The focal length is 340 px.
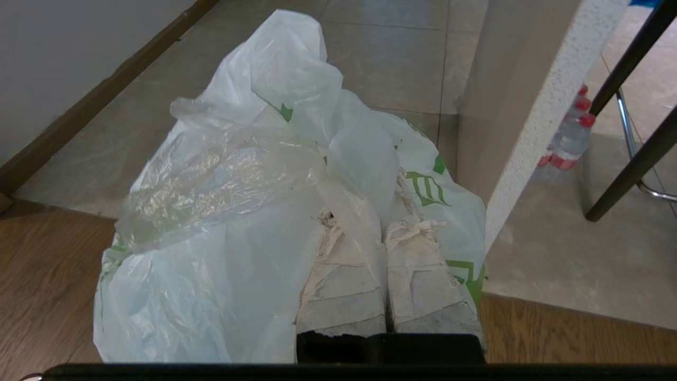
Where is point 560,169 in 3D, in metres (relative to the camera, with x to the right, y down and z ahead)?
(0.604, -0.062, 0.918)

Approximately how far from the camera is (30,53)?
3.297 ft

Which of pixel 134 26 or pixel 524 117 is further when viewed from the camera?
pixel 134 26

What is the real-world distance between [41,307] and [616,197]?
4.465ft

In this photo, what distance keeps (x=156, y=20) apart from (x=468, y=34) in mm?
1354

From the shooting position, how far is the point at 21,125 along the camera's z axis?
1.011 metres

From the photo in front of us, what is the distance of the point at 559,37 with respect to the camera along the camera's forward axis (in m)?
0.369

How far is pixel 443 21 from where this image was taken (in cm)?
157.9

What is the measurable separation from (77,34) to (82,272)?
0.818m

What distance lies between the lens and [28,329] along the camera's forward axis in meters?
0.746

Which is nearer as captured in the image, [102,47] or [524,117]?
[524,117]

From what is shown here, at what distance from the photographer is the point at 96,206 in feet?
3.145

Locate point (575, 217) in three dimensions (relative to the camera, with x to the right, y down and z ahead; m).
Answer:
(0.626, 0.066, 0.889)

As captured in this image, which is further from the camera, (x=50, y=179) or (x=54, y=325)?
(x=50, y=179)

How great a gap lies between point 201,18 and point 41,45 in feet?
2.732

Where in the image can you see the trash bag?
(227, 186)

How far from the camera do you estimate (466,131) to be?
89.8 centimetres

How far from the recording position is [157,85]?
52.73 inches
